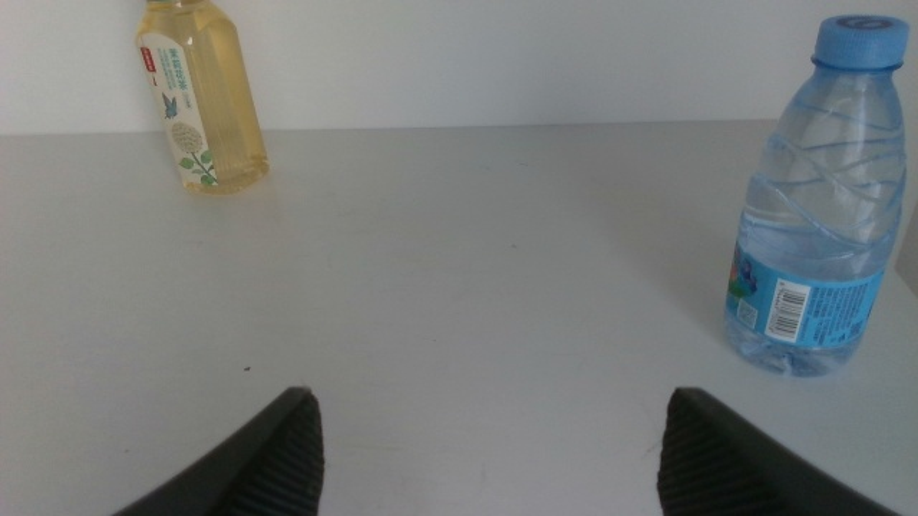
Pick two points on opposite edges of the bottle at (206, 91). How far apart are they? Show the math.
True size ≈ 6.8 cm
Opposite edges: (157, 104), (246, 82)
Size in the image = √((246 - 157)² + (104 - 82)²) = 92 px
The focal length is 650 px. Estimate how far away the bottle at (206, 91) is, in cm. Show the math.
Depth = focal length × true size / size in the image = 650 × 6.8 / 92 = 48.0 cm
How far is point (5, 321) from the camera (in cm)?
40.2
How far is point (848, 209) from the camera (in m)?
0.274
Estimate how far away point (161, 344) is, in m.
0.377
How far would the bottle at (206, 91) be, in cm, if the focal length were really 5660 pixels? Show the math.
Depth = focal length × true size / size in the image = 5660 × 6.8 / 92 = 418.3 cm
